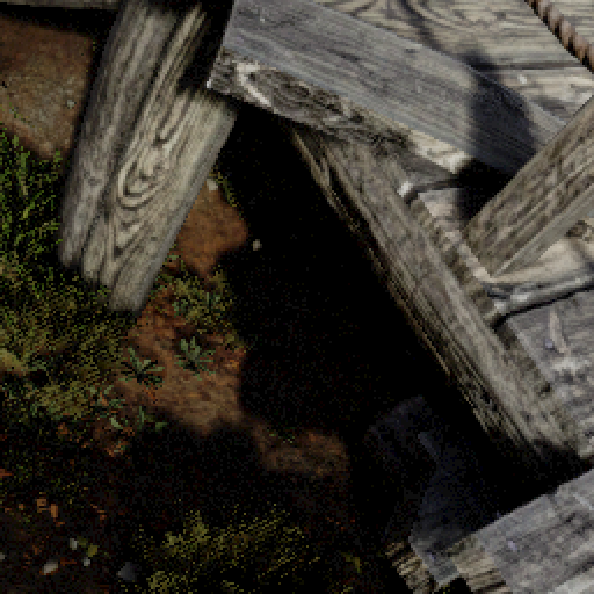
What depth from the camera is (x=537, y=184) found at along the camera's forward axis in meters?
2.44

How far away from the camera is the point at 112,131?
3850mm

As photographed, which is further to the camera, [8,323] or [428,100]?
[8,323]

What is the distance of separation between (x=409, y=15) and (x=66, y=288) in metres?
2.25

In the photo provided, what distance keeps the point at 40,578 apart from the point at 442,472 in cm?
178

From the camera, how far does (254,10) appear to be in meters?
2.79

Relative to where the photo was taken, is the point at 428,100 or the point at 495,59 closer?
the point at 428,100

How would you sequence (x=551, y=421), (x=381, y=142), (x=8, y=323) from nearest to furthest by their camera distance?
(x=551, y=421)
(x=381, y=142)
(x=8, y=323)

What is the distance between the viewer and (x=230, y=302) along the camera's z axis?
16.7 ft

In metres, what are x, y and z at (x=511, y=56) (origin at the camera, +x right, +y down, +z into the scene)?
(0.88, -0.97, 3.53)

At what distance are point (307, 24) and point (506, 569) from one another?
1962 mm

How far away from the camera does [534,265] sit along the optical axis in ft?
8.89

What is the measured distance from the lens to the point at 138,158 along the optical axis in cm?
379

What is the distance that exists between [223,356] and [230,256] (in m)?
0.89

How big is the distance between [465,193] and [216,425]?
2.33 metres

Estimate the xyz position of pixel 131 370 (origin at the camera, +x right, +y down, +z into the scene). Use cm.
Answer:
(-103, 46, 450)

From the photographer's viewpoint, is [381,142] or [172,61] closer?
[381,142]

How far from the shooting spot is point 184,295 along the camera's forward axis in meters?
5.02

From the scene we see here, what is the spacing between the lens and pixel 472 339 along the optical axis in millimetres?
2548

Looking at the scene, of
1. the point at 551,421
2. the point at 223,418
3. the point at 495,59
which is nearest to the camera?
the point at 551,421

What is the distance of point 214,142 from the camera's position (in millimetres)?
3736

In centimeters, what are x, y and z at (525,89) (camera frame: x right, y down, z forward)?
(92, -81, 341)

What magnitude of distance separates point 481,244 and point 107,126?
6.90ft
